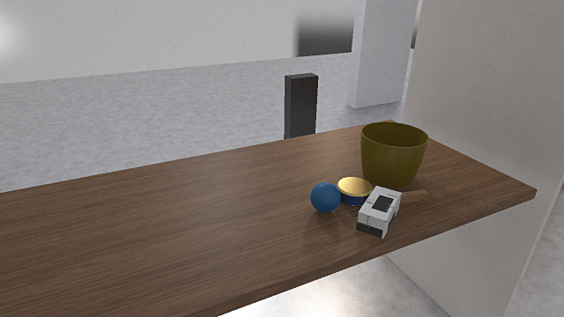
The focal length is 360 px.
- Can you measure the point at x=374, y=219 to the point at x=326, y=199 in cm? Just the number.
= 10.8
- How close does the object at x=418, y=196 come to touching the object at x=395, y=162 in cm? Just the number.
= 4.2
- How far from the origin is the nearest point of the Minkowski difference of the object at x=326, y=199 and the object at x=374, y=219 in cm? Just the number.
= 5.3
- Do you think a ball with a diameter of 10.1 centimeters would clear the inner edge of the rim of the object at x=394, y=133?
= Yes.
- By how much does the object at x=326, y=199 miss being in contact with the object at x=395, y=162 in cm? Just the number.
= 13.8
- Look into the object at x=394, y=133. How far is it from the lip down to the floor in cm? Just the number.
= 11.5
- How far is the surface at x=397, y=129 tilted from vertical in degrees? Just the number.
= 3
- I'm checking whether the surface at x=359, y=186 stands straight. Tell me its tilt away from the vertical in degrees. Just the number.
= 90
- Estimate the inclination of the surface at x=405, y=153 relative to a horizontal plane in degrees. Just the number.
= 87
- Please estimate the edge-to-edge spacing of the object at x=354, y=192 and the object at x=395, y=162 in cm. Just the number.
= 4.2
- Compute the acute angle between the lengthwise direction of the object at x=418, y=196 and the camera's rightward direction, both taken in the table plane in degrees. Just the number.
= 13
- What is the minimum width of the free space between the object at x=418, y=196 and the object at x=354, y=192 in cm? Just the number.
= 4.7
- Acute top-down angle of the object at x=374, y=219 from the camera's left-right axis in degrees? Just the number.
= 60
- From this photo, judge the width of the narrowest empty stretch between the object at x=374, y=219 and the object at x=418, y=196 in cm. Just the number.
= 1.8
